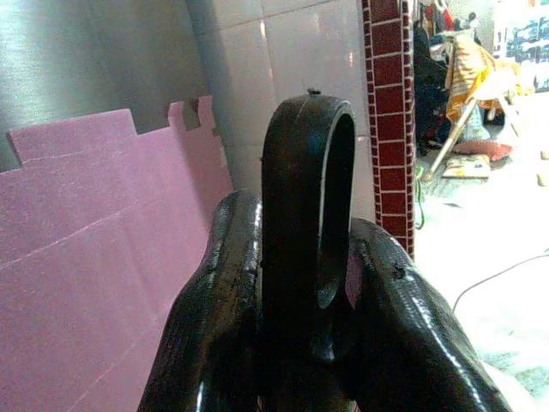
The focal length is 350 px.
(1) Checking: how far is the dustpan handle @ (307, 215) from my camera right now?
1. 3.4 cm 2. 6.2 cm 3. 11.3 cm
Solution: 2
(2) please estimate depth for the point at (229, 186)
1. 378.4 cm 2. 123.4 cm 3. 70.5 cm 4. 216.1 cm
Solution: 3
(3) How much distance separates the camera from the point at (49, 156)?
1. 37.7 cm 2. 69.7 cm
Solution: 1
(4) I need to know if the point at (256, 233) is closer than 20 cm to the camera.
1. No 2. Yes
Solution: 2
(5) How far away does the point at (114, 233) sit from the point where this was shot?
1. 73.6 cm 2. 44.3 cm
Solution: 2
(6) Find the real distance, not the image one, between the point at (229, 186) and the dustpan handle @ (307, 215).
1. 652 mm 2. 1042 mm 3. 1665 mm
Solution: 1
